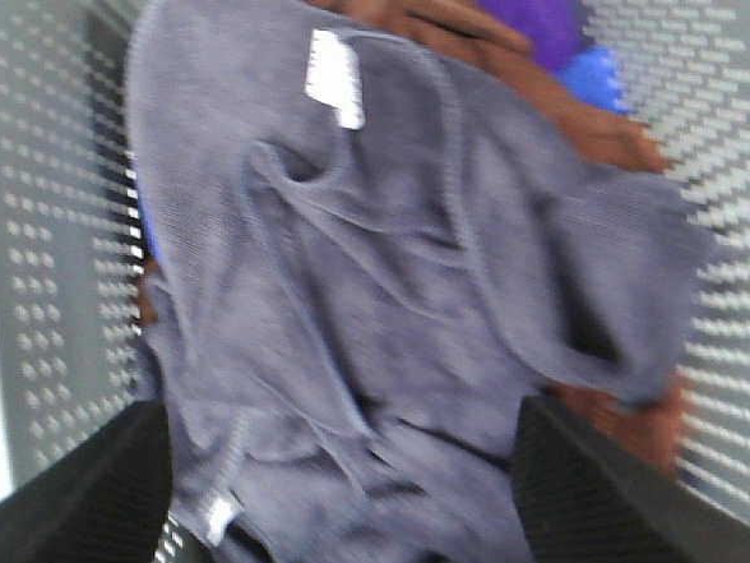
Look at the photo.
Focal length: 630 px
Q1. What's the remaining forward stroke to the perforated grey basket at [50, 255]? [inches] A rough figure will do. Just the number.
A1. 5

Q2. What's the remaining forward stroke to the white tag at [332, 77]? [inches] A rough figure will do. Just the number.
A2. 6

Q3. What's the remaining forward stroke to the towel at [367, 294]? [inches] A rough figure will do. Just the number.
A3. 6

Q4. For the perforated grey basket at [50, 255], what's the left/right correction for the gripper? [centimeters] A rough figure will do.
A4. left 11

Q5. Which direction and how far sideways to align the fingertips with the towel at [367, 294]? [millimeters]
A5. right 15

